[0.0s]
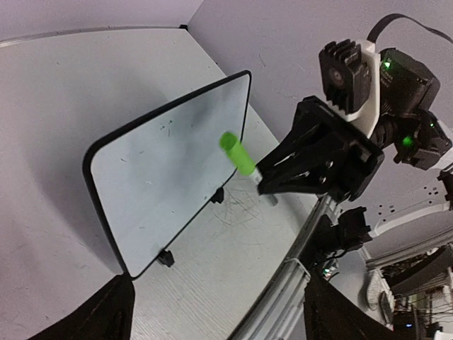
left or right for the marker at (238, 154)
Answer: Right.
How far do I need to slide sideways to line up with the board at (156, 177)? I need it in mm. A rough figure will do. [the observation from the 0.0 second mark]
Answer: Left by 69 millimetres.
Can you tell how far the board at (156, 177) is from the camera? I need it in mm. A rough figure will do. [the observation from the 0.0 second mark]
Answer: 248 millimetres.
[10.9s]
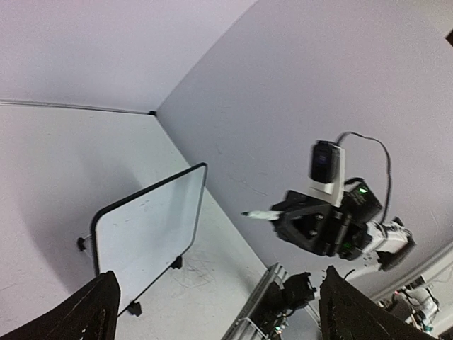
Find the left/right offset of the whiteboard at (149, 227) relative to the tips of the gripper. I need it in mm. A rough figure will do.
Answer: Left by 108 millimetres.
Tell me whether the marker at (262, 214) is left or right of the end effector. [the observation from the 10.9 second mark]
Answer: Right.
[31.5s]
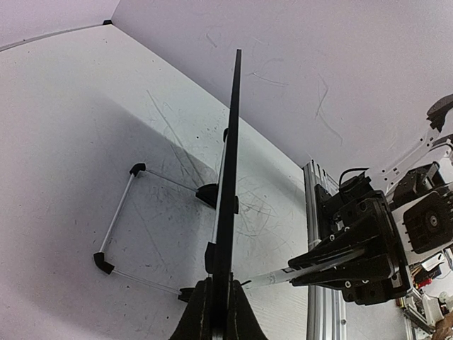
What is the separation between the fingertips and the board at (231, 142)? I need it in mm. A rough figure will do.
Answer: 73 millimetres.
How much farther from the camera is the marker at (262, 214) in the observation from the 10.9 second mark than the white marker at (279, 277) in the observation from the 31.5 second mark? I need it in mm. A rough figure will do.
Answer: 77 millimetres.
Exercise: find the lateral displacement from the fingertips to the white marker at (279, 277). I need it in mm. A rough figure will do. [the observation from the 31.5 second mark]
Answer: Right by 41 millimetres.
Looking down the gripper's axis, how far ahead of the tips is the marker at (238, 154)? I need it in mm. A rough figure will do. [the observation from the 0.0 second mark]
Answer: 80 millimetres.
